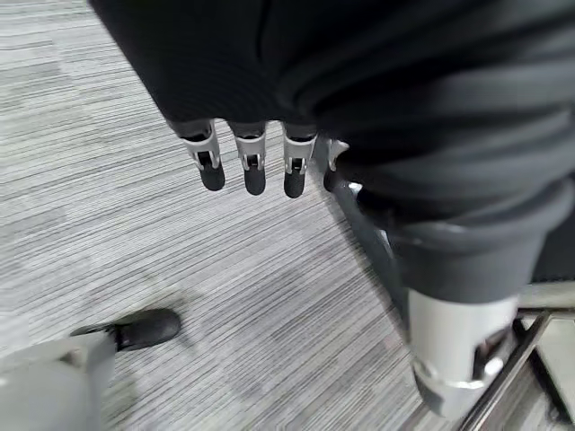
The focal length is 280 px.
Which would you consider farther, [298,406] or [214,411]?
[298,406]

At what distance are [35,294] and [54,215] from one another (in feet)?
0.49

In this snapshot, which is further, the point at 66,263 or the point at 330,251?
the point at 330,251

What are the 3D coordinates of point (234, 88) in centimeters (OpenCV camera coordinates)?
(-1.4, -3.4, 6.8)

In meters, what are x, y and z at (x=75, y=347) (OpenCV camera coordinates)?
(-0.241, 0.126, 0.311)

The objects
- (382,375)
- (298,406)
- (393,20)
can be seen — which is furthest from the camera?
(382,375)

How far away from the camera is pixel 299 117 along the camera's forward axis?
0.223 ft

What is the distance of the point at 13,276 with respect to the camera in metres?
0.50

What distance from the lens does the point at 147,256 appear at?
1.934 feet

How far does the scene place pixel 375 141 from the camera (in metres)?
0.05

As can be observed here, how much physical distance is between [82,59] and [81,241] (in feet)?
1.35

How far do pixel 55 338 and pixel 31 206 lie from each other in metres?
0.25

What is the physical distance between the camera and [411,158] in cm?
4.5

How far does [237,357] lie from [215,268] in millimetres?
200

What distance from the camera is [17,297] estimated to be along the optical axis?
1.638 feet

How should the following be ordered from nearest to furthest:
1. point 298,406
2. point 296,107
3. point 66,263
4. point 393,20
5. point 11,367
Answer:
1. point 393,20
2. point 296,107
3. point 11,367
4. point 66,263
5. point 298,406

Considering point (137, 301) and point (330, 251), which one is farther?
point (330, 251)

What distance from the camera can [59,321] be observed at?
1.690 feet

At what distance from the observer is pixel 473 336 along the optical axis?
0.06m

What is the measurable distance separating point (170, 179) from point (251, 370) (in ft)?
1.51

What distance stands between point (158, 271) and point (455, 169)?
2.082 feet

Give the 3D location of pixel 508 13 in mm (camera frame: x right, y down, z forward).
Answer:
(24, -25, 32)

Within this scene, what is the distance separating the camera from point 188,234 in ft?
2.06
